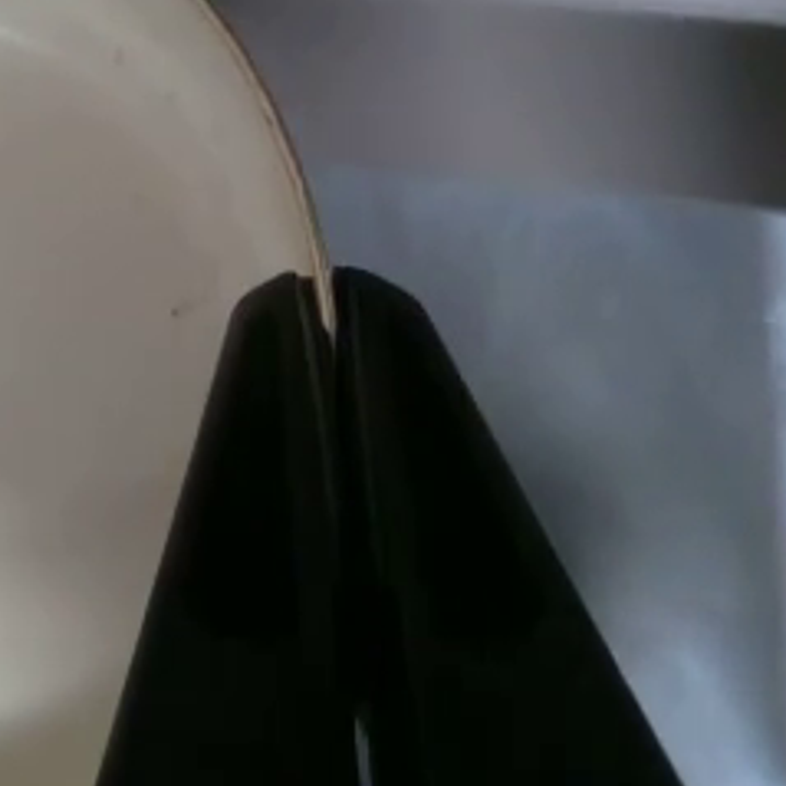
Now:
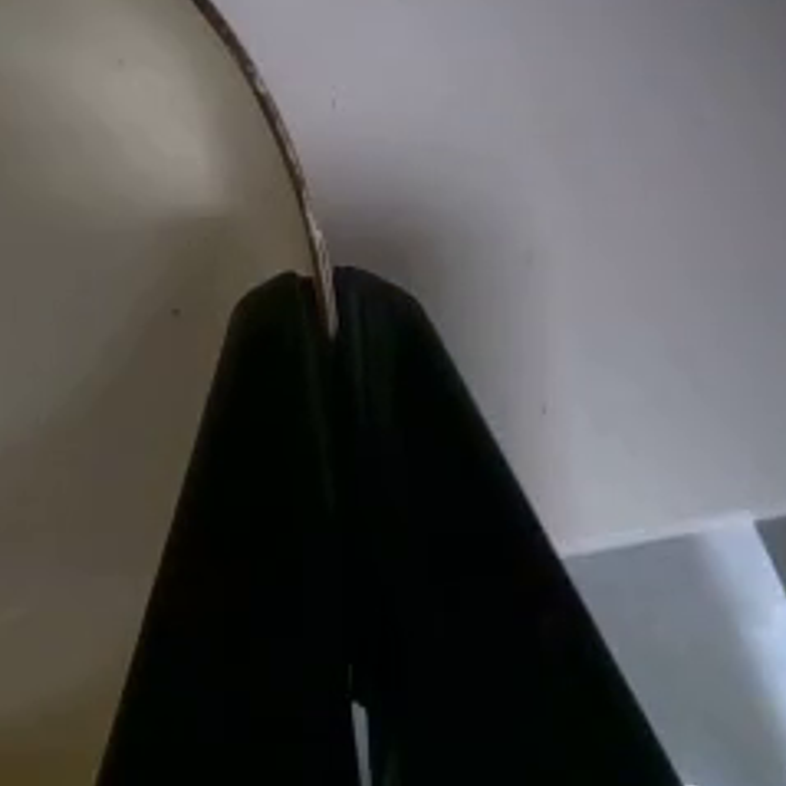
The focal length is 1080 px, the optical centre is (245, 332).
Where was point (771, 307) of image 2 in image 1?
out of view
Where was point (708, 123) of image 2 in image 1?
out of view
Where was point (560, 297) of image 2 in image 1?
out of view
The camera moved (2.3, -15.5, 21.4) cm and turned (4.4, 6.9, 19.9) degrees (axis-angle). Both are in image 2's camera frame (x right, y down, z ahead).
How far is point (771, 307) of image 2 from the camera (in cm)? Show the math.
Match in image 1: out of view, so can't triangulate
Depth by eye ~ 14.4 cm
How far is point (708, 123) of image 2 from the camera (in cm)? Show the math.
Match in image 1: out of view, so can't triangulate
Depth by eye ~ 14.4 cm
